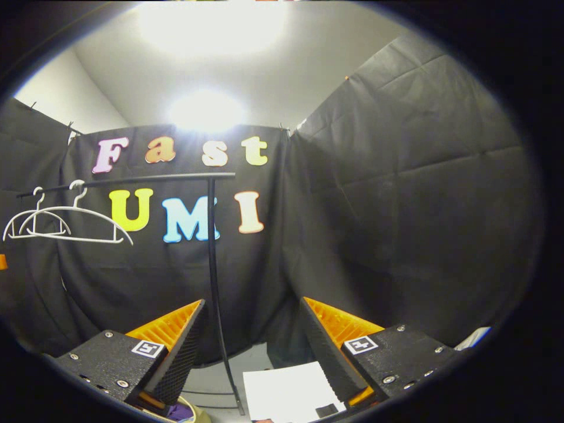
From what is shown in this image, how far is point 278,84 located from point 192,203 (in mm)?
2362

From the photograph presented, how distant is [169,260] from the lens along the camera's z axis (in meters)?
0.934

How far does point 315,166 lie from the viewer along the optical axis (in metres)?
1.016

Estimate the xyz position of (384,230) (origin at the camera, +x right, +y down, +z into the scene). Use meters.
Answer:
(0.333, 0.066, 0.542)

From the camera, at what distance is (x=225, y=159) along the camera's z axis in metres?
1.220

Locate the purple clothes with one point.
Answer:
(175, 411)

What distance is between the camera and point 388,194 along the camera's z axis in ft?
1.719

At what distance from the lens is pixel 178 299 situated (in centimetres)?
88.8

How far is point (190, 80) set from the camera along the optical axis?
5.690 feet

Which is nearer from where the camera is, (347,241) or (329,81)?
(347,241)

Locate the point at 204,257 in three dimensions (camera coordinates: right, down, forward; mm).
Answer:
(-462, 318, 1032)

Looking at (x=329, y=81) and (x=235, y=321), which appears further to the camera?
(x=329, y=81)

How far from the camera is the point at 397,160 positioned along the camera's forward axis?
1.564 ft

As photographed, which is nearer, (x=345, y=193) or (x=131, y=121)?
(x=345, y=193)

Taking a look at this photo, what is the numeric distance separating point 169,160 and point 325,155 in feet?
3.229

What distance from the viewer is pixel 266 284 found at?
46.71 inches

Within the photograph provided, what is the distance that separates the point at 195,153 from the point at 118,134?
0.685 m

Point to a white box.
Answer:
(286,397)

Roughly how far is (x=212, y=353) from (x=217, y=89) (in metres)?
3.354
